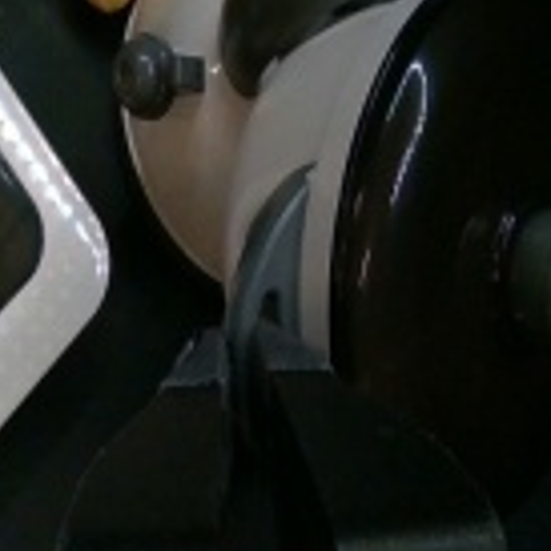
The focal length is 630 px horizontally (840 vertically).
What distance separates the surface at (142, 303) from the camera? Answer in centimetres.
Estimated at 24 centimetres.

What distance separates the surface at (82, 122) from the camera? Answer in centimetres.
Estimated at 24 centimetres.

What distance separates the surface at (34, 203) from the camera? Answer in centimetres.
Estimated at 20 centimetres.

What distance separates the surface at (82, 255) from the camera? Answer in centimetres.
Estimated at 20 centimetres.

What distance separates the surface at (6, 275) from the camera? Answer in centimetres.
Estimated at 19 centimetres.

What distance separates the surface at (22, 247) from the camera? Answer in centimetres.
Estimated at 19 centimetres.

